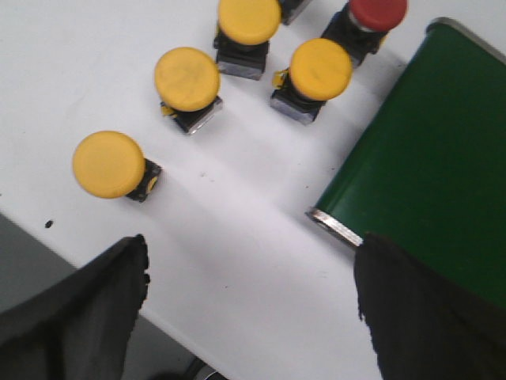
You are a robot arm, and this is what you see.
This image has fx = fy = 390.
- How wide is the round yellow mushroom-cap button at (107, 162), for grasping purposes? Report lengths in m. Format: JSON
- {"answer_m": 0.038}
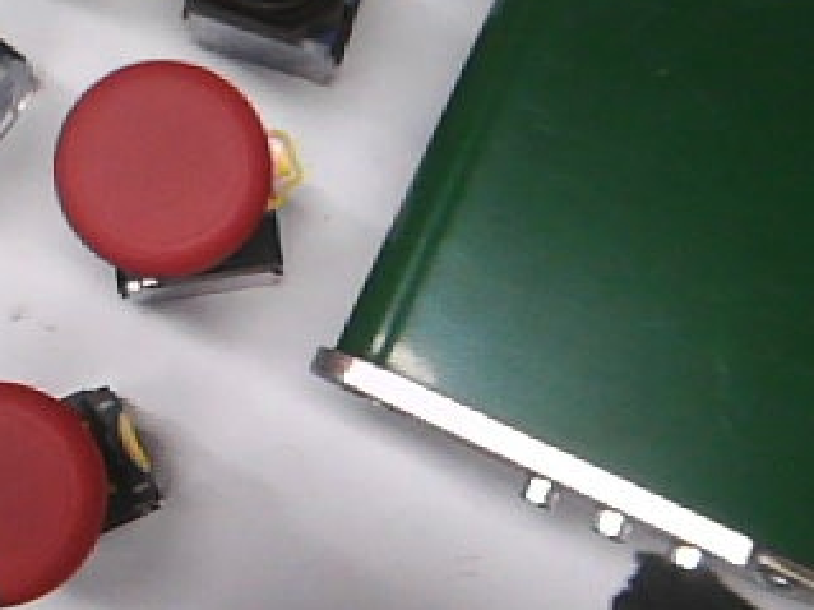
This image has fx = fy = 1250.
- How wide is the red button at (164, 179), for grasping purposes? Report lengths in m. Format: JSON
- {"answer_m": 0.038}
